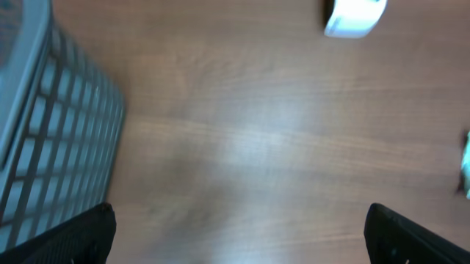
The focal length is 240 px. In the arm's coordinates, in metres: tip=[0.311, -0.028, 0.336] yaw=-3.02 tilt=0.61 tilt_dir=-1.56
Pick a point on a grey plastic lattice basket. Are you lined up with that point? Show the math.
Grey plastic lattice basket: at (62, 103)
Going straight down, the gripper lands at: (220, 179)
Gap right in the picture ~ -0.158 m
Gap up in the picture ~ 0.082 m
Picture right, in the arm's axes = (cos(yaw), sin(yaw)) = (cos(-3.02), sin(-3.02)) = (-0.993, -0.121)
Picture up, in the arm's axes = (-sin(yaw), cos(yaw)) = (0.121, -0.993)
Move = gap right * picture right + gap up * picture up = -0.158 * (-0.993, -0.121) + 0.082 * (0.121, -0.993) = (0.167, -0.062) m
Target = tip + move = (0.311, -0.028) + (0.167, -0.062) = (0.478, -0.090) m
Distance to move = sqrt(0.167**2 + (-0.062)**2) = 0.178 m
Lined up (within 0.02 m)? 0.178 >= 0.02, so no
